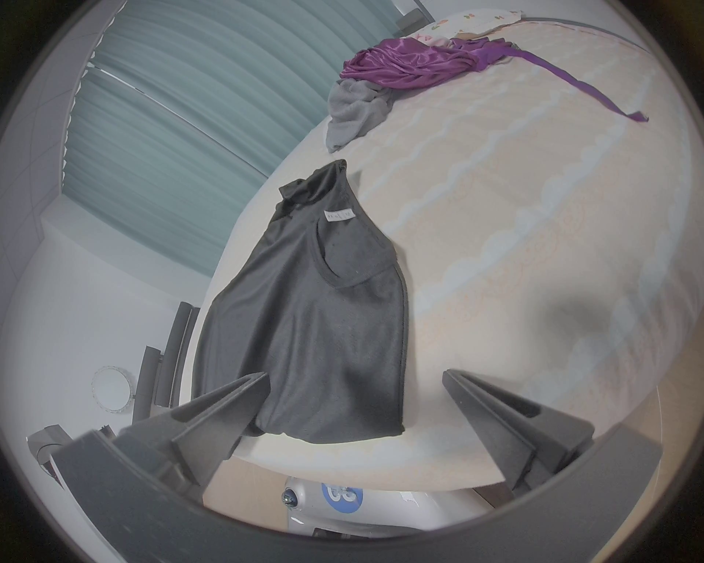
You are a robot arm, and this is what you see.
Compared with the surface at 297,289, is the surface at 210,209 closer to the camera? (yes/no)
No.
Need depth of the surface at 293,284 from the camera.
Around 0.197 m.
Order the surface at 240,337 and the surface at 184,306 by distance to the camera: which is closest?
The surface at 240,337.
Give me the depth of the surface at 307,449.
Around 0.120 m.
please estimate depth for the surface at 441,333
Around 0.098 m.
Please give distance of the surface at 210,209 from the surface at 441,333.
Around 2.172 m.
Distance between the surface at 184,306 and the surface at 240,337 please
Around 2.394 m.
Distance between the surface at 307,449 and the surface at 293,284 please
Around 0.155 m.
